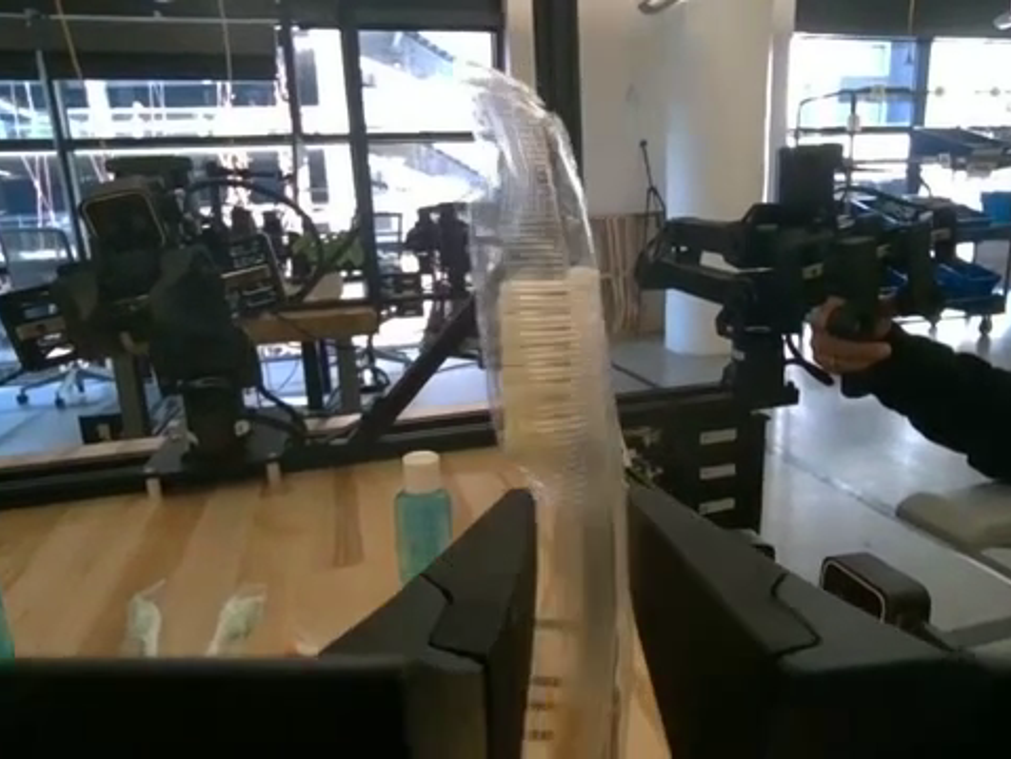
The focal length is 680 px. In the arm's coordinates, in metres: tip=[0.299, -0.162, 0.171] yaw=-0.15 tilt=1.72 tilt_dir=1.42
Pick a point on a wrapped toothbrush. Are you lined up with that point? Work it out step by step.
Wrapped toothbrush: pixel (552, 401)
Where the gripper would land if it went straight down: (587, 505)
Offset right in the picture ≈ -0.005 m
Offset up in the picture ≈ 0.001 m
Picture right, in the arm's axes = (cos(yaw), sin(yaw)) = (cos(-0.15), sin(-0.15)) = (0.989, -0.149)
Picture up, in the arm's axes = (-sin(yaw), cos(yaw)) = (0.149, 0.989)
Move = offset right * picture right + offset up * picture up = -0.005 * (0.989, -0.149) + 0.001 * (0.149, 0.989) = (-0.005, 0.002) m
New position = tip + move = (0.299, -0.162) + (-0.005, 0.002) = (0.294, -0.160) m
Length of the move = sqrt((-0.005)^2 + 0.002^2) = 0.005 m
Lined up (within 0.02 m)? 0.005 < 0.02, so yes
